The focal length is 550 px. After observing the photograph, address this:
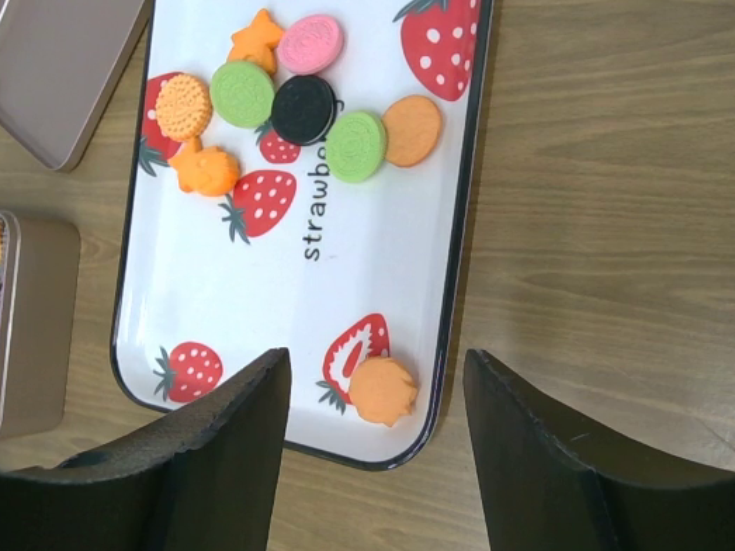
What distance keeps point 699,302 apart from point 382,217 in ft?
0.590

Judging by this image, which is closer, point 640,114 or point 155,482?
point 155,482

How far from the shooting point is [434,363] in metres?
0.312

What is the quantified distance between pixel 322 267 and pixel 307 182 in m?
0.059

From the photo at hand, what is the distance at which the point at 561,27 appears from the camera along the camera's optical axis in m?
0.309

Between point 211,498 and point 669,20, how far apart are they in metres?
0.317

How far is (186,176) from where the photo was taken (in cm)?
40.1

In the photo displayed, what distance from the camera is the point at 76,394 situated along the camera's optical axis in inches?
18.08

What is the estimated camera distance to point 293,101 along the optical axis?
367 mm

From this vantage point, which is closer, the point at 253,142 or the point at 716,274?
the point at 716,274

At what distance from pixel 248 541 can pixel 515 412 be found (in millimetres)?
58

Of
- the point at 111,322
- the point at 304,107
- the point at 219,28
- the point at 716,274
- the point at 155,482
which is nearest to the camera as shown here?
the point at 155,482

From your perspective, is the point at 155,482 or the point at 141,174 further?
the point at 141,174

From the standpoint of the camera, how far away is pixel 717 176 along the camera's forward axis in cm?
27.0

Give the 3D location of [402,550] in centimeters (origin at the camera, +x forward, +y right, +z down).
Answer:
(32.7, 2.2, 16.8)

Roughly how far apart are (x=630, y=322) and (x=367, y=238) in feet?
0.522

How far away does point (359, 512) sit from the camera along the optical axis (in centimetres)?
34.1

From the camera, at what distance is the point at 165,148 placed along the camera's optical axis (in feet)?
1.386

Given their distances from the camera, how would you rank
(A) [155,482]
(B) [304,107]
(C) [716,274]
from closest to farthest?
(A) [155,482], (C) [716,274], (B) [304,107]

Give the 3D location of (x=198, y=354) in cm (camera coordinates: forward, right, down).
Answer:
(40.0, -12.3, 5.8)

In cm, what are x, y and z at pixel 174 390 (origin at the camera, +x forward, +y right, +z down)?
(40.2, -14.2, 8.4)

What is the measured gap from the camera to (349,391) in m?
0.328

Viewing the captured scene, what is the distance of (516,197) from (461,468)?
160 millimetres
